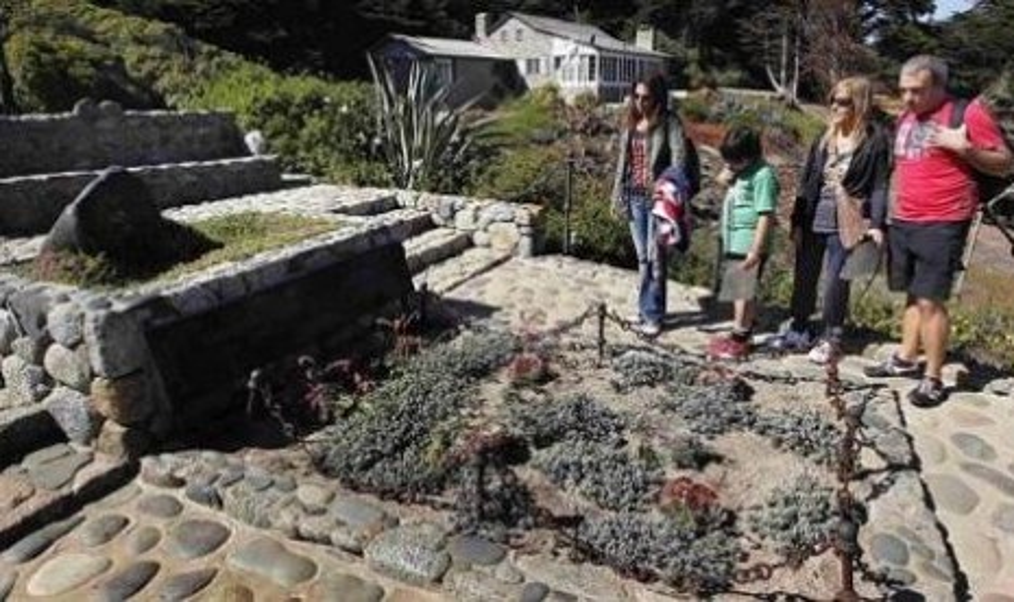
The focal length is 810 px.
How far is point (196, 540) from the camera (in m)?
3.512
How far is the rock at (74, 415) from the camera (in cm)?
410.5
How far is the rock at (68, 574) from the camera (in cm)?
331.1
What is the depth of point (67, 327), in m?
3.938
